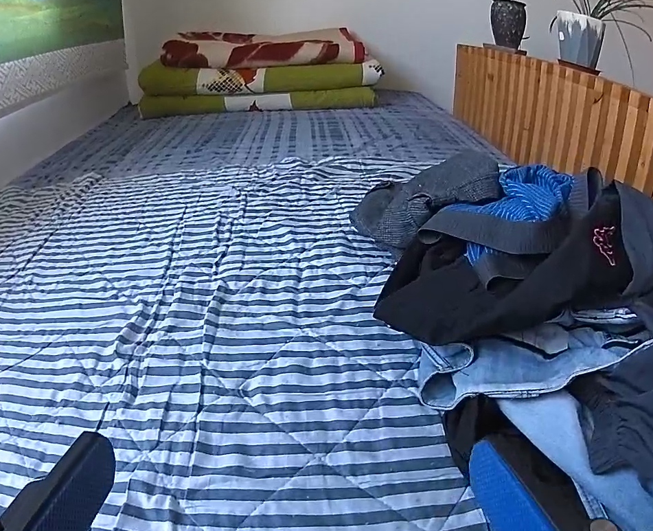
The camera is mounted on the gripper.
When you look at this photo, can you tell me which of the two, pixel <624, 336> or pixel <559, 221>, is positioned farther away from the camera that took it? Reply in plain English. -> Between pixel <624, 336> and pixel <559, 221>, the more distant from the lens is pixel <559, 221>.
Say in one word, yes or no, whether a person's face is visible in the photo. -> No
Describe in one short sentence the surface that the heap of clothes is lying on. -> The clothes are lying on a bed with a blue-grey and white striped cover.
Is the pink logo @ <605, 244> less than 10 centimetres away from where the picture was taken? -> No
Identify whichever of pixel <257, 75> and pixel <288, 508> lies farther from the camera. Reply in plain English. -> Of the two, pixel <257, 75> and pixel <288, 508>, the farther is pixel <257, 75>.
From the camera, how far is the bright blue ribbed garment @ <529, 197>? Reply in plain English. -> The camera's distance to the bright blue ribbed garment @ <529, 197> comes out to 36.2 centimetres.
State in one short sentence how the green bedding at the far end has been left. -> The green bedding is neatly folded and stacked.
